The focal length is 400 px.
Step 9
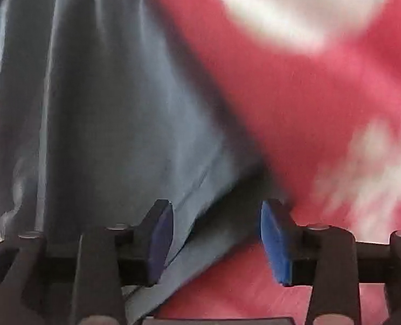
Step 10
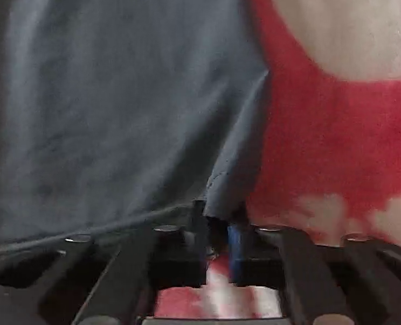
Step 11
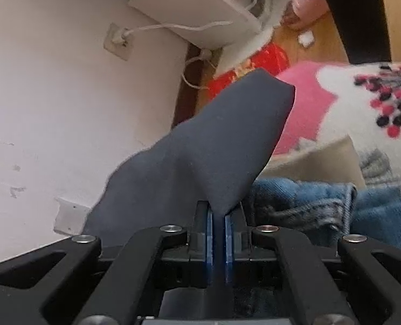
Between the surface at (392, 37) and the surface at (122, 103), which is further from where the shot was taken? The surface at (122, 103)
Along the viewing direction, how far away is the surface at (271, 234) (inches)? 3.7 in
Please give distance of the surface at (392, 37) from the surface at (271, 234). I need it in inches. 34.2 in
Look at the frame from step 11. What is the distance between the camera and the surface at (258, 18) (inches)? 43.4 in
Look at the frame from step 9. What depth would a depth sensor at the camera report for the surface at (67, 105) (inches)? 11.0 in
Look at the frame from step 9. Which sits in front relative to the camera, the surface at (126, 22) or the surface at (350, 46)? The surface at (350, 46)
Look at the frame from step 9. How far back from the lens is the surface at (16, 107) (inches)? 13.4 in
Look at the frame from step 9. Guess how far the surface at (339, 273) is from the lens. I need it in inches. 3.0 in
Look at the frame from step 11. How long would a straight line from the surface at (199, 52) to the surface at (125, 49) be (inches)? 10.6 in
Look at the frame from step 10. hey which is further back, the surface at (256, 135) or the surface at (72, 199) The surface at (72, 199)
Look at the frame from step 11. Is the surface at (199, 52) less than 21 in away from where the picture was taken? No
